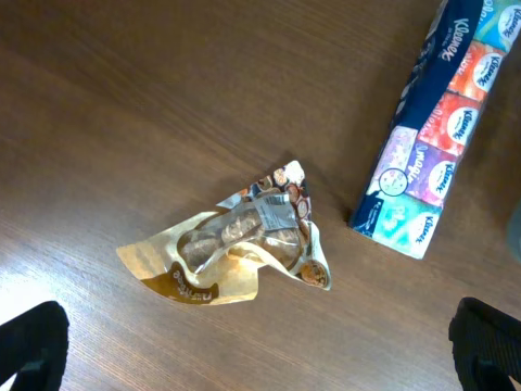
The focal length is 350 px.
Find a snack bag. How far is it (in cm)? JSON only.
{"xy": [199, 261], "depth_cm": 35.9}
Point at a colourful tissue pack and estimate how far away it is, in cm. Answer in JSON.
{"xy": [475, 26], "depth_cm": 33.3}
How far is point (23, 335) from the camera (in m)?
0.07
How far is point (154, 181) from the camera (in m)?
0.41
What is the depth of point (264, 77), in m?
0.40
